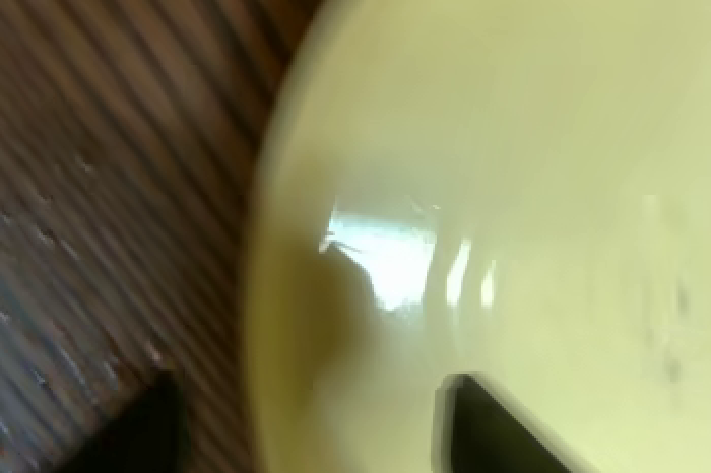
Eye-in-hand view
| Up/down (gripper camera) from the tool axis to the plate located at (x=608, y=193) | Up. |
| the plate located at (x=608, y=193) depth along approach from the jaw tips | 1.8 in. |
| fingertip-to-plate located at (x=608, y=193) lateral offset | 2.3 in right. |
